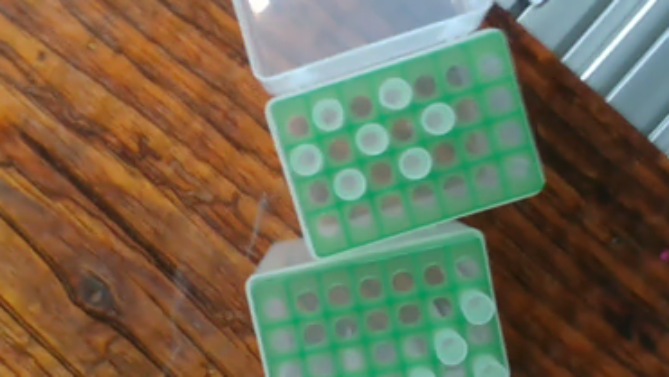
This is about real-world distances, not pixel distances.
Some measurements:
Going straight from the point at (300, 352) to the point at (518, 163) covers 14.8 cm.
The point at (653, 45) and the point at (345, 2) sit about 20.5 cm from each other.
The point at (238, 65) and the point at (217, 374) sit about 20.8 cm from each other.
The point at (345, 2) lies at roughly 52.9 cm from the camera.
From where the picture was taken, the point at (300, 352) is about 41.8 cm away.
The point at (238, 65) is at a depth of 53.9 cm.
